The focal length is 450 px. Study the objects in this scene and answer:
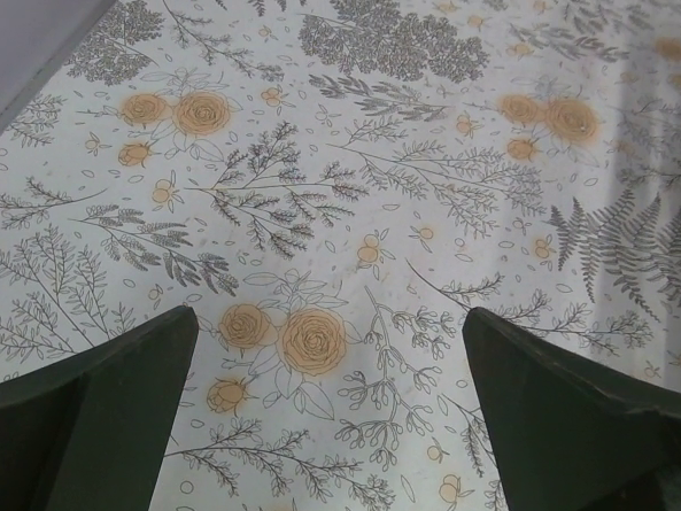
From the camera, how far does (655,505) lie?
0.06m

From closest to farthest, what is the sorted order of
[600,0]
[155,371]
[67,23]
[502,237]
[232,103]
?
[155,371] < [502,237] < [232,103] < [67,23] < [600,0]

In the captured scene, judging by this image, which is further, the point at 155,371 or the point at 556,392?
the point at 155,371

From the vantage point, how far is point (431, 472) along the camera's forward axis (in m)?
0.23

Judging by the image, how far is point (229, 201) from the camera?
29.0cm

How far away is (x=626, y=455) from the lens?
6.9 centimetres

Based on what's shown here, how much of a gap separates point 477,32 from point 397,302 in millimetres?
257

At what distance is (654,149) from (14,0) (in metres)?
0.49

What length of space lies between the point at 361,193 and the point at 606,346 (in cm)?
18.2

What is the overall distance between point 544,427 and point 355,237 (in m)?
0.20

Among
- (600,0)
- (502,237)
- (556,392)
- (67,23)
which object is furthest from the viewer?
(600,0)

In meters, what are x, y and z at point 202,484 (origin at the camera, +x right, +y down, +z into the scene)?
(-0.070, 0.115, 0.221)

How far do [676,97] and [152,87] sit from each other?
1.372ft

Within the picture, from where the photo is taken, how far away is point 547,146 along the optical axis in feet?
1.09

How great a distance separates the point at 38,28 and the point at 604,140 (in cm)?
44.4

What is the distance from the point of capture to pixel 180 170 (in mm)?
297

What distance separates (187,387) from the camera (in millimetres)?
240

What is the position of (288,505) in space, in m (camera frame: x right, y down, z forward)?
(-0.026, 0.126, 0.220)

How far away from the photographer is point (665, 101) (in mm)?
365

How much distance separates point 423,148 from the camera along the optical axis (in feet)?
1.06

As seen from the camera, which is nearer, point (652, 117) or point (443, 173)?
point (443, 173)

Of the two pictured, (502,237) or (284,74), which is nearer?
(502,237)

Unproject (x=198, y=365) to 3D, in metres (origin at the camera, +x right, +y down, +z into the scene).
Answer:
(-0.079, 0.061, 0.245)
